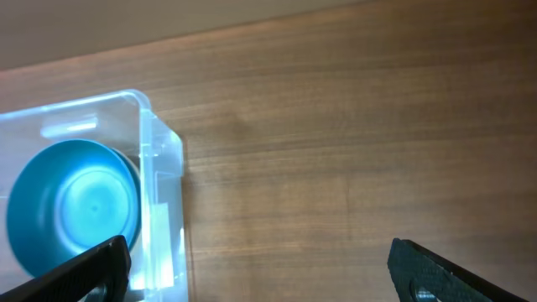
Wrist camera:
So is the container @ x=112, y=118 left of the fingers, or right of them?
=> left
The gripper must shift which way to line up with the blue bowl @ x=73, y=205, left or right?
=> left
Teleop check — nudging the hand 11 centimeters forward, would it still be short of the blue bowl @ x=73, y=205? Reply YES or NO.
=> YES
